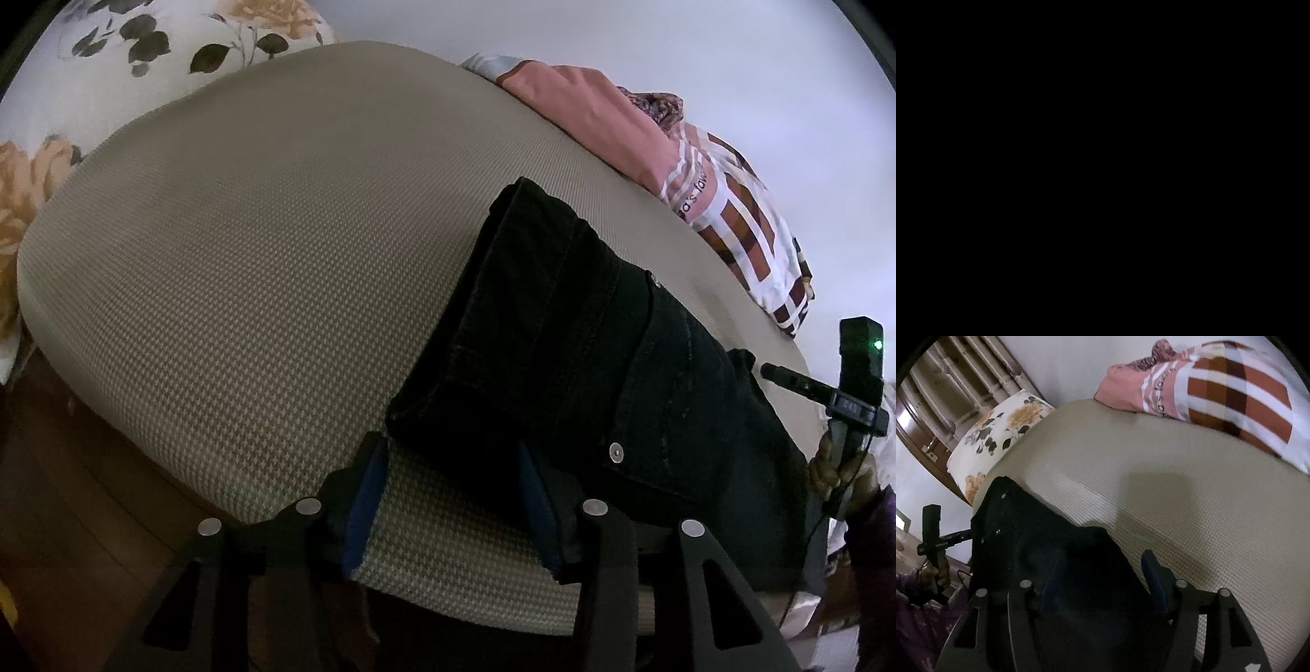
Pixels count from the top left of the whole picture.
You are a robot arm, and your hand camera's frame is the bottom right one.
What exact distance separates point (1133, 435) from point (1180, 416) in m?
0.085

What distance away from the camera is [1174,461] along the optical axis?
0.169 meters

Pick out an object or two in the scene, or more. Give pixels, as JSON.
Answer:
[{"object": "jeans", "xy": [1041, 537]}]

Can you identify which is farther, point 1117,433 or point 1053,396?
point 1053,396

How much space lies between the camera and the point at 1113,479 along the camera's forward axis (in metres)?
0.189

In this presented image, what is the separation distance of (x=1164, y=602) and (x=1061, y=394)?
0.765m

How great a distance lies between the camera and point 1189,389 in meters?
0.142

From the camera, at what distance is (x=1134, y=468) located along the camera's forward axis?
0.186 metres

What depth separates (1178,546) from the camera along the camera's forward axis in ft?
0.396

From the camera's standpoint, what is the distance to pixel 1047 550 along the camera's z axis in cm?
16.6

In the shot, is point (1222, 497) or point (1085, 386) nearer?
point (1222, 497)

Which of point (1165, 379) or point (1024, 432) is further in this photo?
point (1024, 432)

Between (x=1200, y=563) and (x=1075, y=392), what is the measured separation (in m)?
0.638

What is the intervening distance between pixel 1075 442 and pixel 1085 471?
0.103 m

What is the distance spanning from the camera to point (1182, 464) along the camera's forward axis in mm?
163

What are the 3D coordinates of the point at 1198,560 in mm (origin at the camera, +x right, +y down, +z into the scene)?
(80, 43, 108)

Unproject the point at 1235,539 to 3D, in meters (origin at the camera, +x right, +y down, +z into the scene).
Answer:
(0.117, 0.028, 0.100)

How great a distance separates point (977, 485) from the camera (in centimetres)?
51.5
